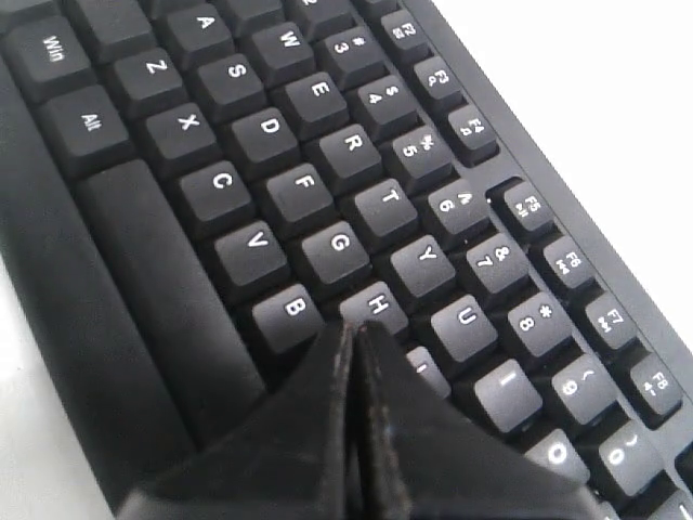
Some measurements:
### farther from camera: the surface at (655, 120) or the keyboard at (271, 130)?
surface at (655, 120)

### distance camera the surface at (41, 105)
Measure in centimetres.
14

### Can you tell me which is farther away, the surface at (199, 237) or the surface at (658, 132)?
surface at (658, 132)

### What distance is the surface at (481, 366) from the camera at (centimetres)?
14

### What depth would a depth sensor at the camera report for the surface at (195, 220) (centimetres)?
13

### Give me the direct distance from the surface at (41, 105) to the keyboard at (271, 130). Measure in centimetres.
6

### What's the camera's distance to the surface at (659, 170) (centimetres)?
20

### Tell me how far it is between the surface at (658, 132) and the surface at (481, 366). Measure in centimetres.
14

